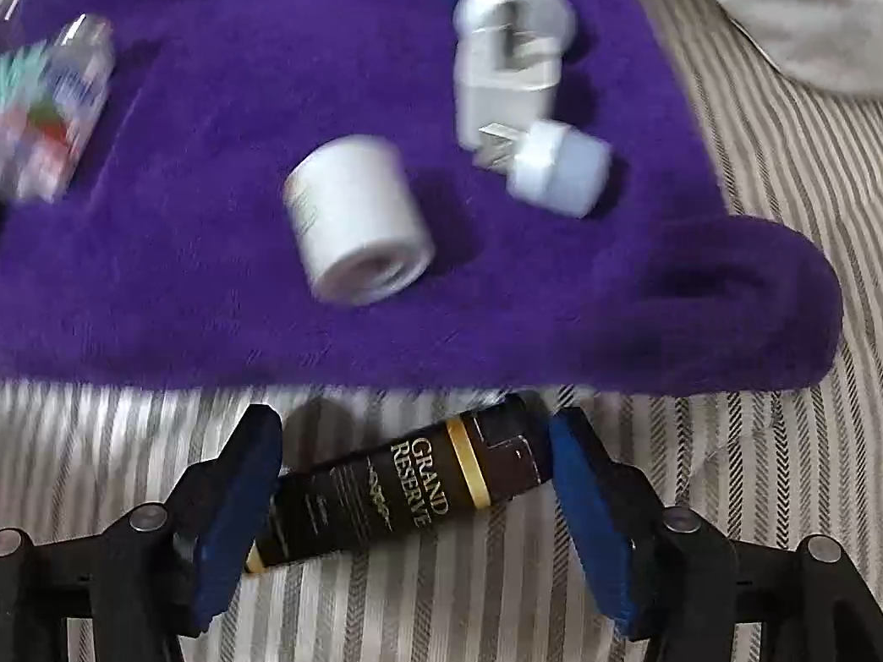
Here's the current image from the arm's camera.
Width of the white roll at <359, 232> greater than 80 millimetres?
No
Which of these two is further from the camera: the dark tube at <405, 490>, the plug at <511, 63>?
The plug
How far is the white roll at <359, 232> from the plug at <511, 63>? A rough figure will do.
0.07 metres
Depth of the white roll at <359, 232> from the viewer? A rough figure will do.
0.12 metres
